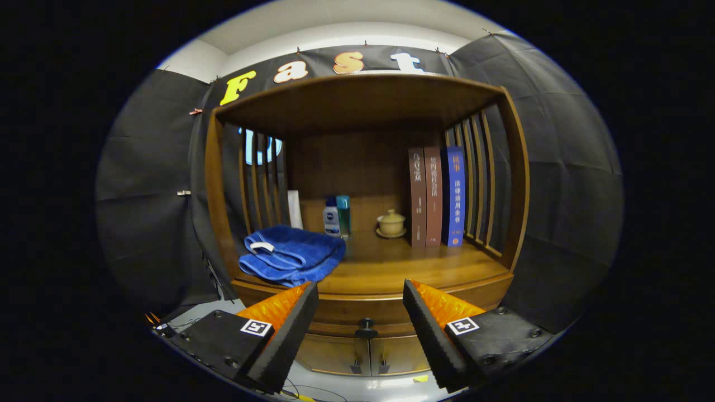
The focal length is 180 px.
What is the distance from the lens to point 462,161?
355mm

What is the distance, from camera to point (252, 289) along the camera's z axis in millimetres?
251

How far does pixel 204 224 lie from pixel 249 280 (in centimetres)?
104.8

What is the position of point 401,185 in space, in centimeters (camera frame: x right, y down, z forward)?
(12.5, -8.4, 55.7)

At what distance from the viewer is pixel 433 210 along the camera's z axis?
1.325ft

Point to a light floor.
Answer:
(357, 388)

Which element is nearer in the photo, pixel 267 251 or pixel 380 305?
pixel 380 305

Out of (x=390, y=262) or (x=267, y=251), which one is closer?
(x=267, y=251)

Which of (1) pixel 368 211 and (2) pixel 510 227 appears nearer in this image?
(2) pixel 510 227

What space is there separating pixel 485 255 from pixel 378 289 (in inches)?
9.52

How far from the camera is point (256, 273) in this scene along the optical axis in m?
0.279

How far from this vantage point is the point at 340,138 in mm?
546

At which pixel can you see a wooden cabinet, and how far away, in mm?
[363,167], 559 mm

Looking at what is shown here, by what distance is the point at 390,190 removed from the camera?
1.852ft

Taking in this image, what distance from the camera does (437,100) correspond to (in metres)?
0.276

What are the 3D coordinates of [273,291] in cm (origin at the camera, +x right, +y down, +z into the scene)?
(-14.7, 15.9, 25.1)

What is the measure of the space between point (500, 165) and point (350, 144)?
716 mm

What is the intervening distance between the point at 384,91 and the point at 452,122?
0.273m

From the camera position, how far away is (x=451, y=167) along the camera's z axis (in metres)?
0.363
